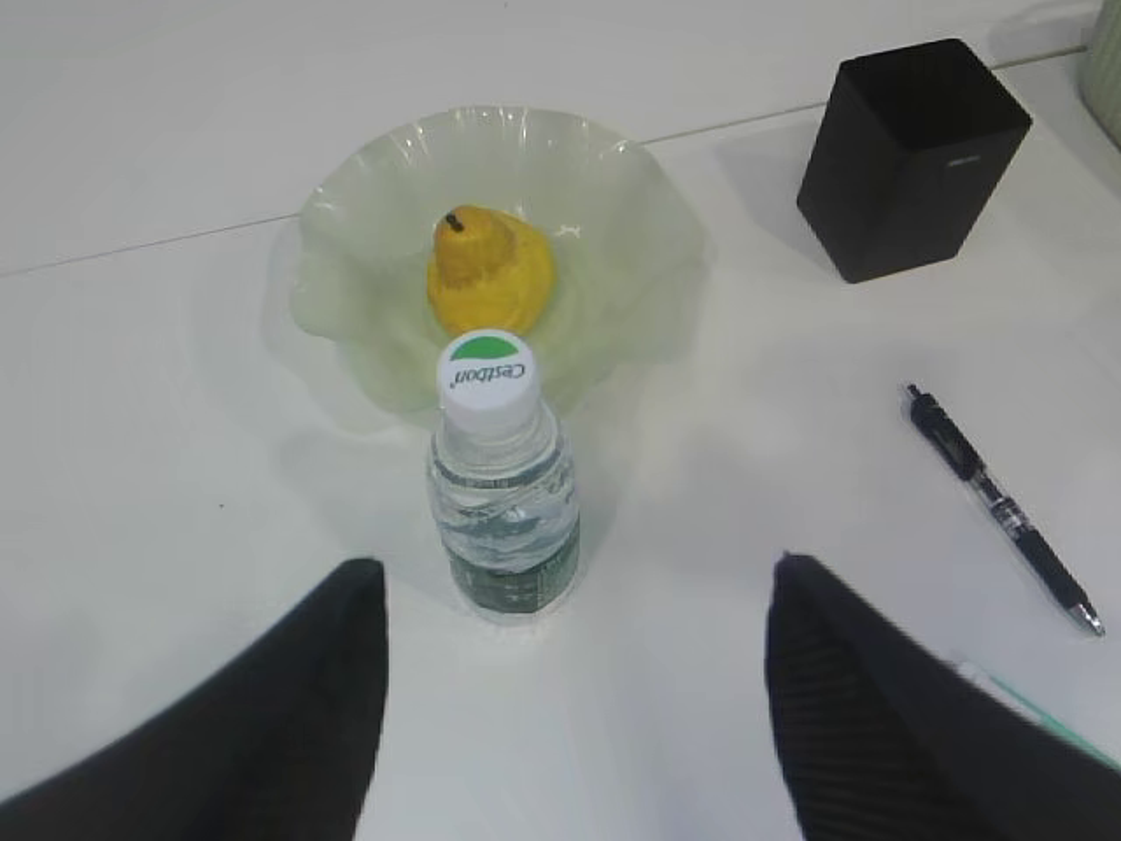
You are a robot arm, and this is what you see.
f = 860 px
Q: How wide do my fingers need to spread to hold the bottle cap? (in cm) Reply in plain English.
A: It measures about 3.0 centimeters.
Q: Can you tell how far the bottle cap is from the camera? (in cm) Reply in plain English.
A: Depth: 26.3 centimeters.
Q: Depth to the lumpy yellow pear, please. (in cm) Reply in plain English.
A: It's about 43.6 centimeters away.
Q: Distance, the bottle cap near (487,381) to the lumpy yellow pear near (493,275)? (in cm) Reply in plain English.
A: Approximately 18.2 centimeters.
